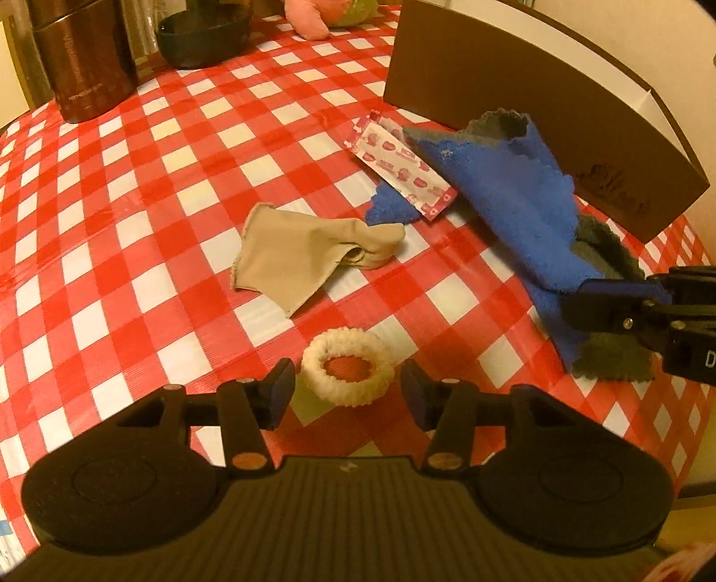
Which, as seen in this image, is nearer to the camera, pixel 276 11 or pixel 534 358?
pixel 534 358

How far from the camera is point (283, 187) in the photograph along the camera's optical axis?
0.785ft

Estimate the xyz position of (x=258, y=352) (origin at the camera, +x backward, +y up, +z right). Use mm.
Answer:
(-182, -37, -50)

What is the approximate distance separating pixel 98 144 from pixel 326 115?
234 mm

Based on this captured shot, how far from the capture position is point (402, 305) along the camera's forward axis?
0.207m

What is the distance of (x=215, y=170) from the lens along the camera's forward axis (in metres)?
0.240

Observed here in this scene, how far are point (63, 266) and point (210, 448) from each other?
0.583ft

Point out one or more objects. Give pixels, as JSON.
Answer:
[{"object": "cream scrunchie", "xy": [347, 374]}]

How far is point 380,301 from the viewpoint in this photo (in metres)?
0.206

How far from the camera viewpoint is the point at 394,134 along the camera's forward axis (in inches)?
8.64

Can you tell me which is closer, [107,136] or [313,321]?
[313,321]

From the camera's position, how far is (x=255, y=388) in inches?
4.08

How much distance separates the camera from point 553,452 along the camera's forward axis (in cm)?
5.5

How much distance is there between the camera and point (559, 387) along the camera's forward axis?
189 mm

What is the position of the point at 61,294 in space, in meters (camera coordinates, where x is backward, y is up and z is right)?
(-0.176, -0.006, -0.207)

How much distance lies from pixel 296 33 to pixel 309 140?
255mm

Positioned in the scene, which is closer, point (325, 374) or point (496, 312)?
point (325, 374)

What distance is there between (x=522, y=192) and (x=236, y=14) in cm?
36.3
